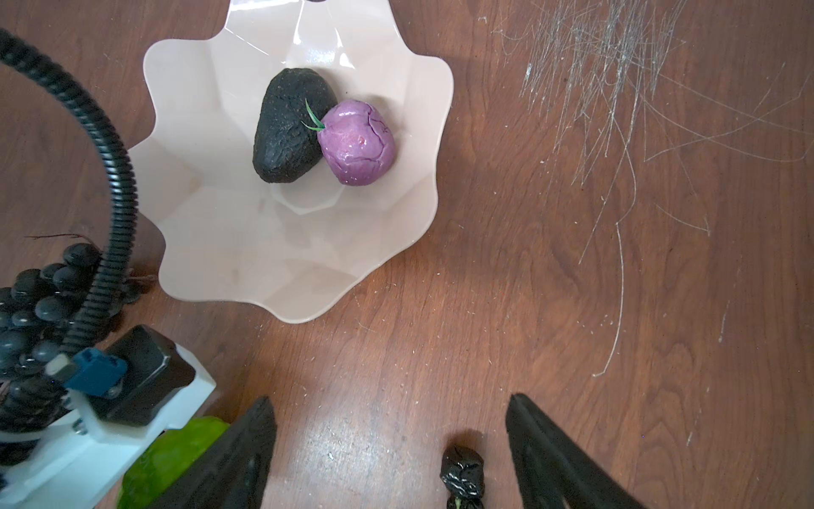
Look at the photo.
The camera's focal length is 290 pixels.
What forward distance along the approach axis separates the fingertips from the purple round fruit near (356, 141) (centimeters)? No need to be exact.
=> around 15cm
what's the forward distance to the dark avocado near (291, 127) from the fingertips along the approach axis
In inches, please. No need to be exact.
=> around 7in
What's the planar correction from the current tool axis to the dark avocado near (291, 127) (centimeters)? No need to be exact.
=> 7cm left and 7cm up
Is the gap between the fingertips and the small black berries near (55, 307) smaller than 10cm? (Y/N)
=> N
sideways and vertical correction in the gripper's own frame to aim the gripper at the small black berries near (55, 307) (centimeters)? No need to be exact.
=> 26cm left and 5cm down
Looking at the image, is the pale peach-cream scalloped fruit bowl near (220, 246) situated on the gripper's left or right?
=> left
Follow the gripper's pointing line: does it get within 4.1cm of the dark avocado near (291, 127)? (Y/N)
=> N
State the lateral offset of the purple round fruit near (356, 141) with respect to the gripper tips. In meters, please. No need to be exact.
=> 0.02m left
